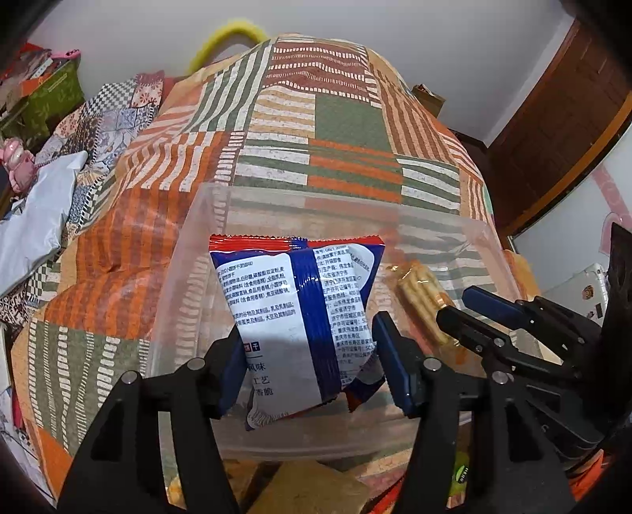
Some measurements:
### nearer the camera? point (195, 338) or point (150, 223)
point (195, 338)

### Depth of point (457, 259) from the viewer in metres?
about 0.253 metres

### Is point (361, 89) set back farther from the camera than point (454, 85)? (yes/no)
no

